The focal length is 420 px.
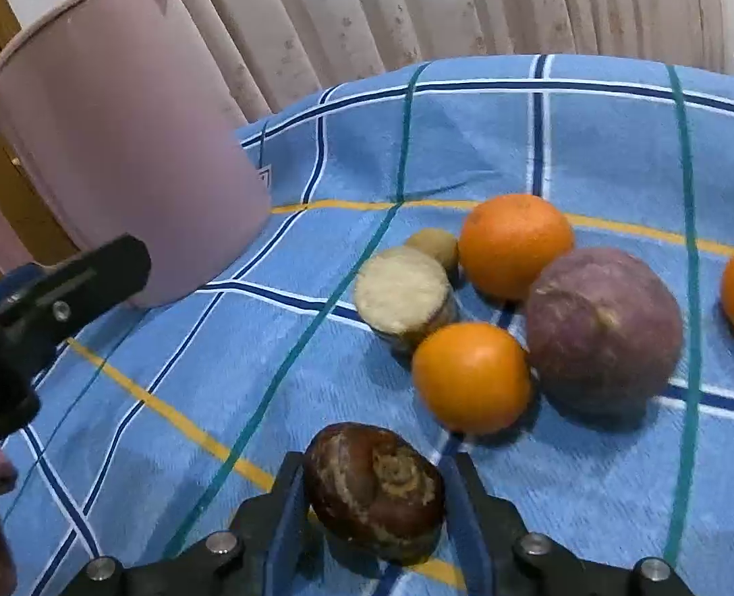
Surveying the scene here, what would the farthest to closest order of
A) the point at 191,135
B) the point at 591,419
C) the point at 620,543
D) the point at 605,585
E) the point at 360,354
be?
the point at 191,135
the point at 360,354
the point at 591,419
the point at 620,543
the point at 605,585

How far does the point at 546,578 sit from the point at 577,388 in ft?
0.19

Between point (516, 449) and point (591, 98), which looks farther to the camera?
point (591, 98)

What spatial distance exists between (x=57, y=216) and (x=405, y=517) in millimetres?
275

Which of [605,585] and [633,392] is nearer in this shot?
[605,585]

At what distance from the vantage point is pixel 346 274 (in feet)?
0.68

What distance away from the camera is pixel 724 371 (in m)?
0.11

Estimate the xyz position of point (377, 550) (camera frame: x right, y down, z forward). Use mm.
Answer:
(3, 66, 95)

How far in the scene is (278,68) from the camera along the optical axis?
0.77 metres

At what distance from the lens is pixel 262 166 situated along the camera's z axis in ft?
1.10

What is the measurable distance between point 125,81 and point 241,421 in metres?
0.20

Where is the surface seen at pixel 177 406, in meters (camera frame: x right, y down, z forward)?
(-0.092, 0.050, 0.180)

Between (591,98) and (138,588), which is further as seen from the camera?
(591,98)

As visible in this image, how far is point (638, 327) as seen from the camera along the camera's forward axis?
0.09 metres

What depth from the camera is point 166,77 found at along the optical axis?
0.20 m

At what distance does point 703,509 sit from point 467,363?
8.9cm

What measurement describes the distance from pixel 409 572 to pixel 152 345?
7.86 inches

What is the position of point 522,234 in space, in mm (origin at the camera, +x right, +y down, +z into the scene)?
(57, -25, 146)

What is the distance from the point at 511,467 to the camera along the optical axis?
11.6 cm

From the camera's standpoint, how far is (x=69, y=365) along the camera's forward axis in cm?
25.7

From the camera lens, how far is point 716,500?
79 mm

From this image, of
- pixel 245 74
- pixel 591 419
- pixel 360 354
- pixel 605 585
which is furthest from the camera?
pixel 245 74

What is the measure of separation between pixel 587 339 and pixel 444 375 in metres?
0.04
